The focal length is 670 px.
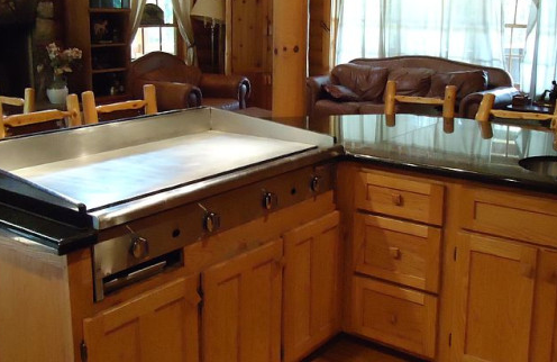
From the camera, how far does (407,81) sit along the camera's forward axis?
6802mm

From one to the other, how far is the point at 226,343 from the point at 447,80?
15.8 feet

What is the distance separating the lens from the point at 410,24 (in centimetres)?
731

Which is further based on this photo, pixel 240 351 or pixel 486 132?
pixel 486 132

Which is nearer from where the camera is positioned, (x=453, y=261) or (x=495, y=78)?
(x=453, y=261)

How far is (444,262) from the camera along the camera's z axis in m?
2.55

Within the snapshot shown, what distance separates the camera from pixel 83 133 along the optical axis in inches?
95.6

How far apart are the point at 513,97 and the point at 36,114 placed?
452 centimetres

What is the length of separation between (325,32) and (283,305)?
6.04 metres

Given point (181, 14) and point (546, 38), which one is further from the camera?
point (181, 14)

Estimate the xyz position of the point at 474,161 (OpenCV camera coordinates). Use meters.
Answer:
(0.73, -0.07, 2.49)

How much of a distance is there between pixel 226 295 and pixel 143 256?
1.41 ft

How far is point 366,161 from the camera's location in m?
2.61

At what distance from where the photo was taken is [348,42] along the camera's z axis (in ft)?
25.8

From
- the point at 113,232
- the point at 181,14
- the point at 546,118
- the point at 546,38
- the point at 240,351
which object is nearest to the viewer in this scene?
the point at 113,232

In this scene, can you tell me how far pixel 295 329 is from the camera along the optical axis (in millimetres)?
2582

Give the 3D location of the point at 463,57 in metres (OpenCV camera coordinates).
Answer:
(1.93, -1.29, 6.97)

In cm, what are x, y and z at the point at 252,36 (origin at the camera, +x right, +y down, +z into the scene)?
(-31, -171, 789)

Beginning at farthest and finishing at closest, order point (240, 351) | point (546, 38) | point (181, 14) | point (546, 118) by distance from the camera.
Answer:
point (181, 14)
point (546, 38)
point (546, 118)
point (240, 351)

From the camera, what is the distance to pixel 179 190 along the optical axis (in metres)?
1.94

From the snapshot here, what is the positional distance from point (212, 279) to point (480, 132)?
159cm

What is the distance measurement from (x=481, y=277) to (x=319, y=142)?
782 millimetres

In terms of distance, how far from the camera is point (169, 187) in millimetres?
1954
